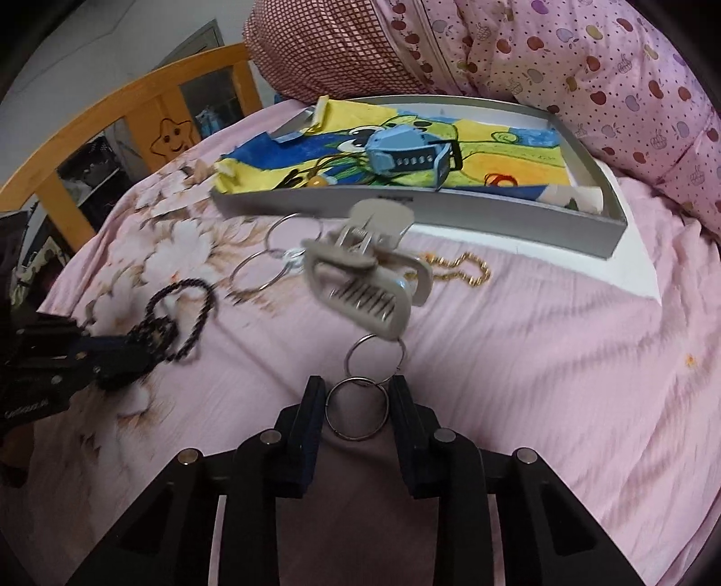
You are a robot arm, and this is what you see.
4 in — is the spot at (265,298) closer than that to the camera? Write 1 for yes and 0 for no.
0
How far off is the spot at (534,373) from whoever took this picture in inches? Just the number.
4.2
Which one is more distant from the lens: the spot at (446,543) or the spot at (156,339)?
spot at (156,339)
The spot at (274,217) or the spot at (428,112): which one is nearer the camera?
spot at (274,217)
